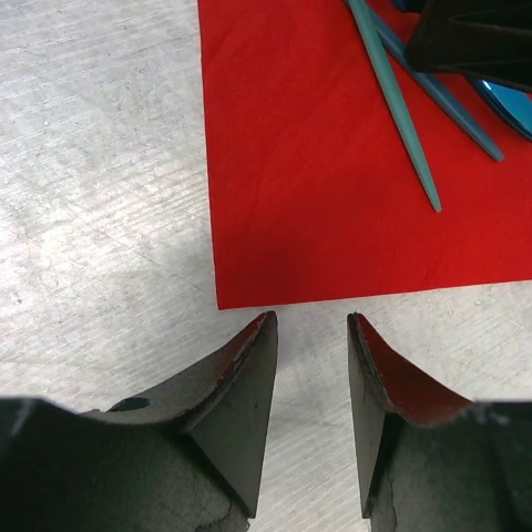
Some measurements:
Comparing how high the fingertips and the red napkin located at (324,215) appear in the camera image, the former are lower.
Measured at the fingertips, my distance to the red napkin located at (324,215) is 6.9 centimetres.
